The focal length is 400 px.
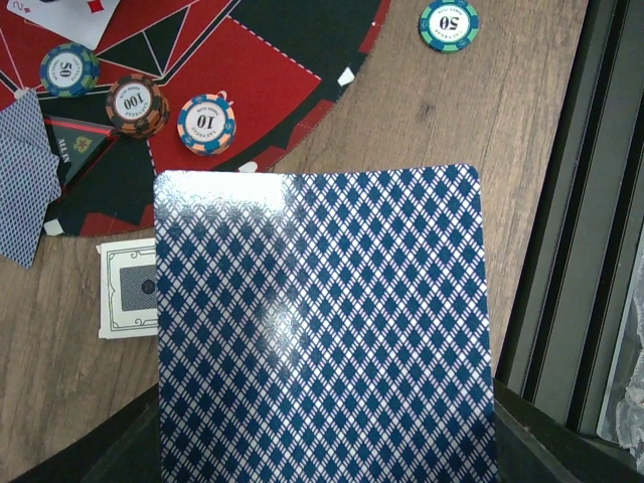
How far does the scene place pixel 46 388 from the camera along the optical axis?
280 millimetres

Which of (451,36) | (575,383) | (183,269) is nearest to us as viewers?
(183,269)

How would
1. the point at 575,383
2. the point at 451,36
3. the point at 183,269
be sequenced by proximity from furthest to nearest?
the point at 451,36
the point at 575,383
the point at 183,269

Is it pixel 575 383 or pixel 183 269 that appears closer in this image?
pixel 183 269

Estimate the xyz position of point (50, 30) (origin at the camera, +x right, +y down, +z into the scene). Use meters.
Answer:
(-0.212, -0.165, 0.300)

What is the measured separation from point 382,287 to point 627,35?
30.9 cm

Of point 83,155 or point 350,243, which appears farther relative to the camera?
point 83,155

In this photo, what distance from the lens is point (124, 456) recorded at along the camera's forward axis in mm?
57

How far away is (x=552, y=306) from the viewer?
0.835ft

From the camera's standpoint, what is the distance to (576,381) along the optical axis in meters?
0.250

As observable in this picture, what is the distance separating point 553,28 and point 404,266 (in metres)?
0.287

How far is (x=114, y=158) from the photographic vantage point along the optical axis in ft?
0.942

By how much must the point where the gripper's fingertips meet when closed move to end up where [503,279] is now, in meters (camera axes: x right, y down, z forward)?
(0.116, -0.012, 0.163)

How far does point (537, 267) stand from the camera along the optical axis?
25.7cm

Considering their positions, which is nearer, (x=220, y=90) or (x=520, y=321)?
(x=520, y=321)

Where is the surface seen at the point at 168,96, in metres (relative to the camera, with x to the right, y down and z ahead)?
(-0.116, -0.109, 0.287)

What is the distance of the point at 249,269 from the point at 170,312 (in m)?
0.015

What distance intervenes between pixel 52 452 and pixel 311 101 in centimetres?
30.8

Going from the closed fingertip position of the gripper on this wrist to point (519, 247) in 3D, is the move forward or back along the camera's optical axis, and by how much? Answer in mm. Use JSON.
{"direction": "forward", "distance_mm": 164}

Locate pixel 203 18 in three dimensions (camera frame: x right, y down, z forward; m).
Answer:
(-0.091, -0.168, 0.290)

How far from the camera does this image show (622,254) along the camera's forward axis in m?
0.252

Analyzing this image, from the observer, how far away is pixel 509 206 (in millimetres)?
262

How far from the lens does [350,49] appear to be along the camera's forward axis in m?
0.277

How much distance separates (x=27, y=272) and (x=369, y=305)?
31.5 cm

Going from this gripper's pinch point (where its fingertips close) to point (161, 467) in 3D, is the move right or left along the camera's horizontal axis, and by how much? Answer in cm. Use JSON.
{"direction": "left", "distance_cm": 2.9}

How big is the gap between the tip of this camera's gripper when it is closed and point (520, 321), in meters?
0.205

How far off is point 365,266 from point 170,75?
280mm
